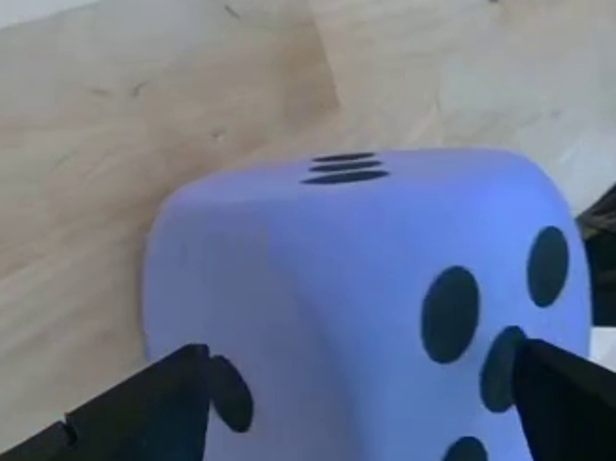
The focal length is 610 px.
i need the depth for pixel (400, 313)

9.8 cm.

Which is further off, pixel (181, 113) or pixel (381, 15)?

Pixel (381, 15).

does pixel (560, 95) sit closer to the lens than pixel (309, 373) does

No.

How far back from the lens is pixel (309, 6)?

18.1 cm.

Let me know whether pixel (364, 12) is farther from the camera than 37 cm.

No.

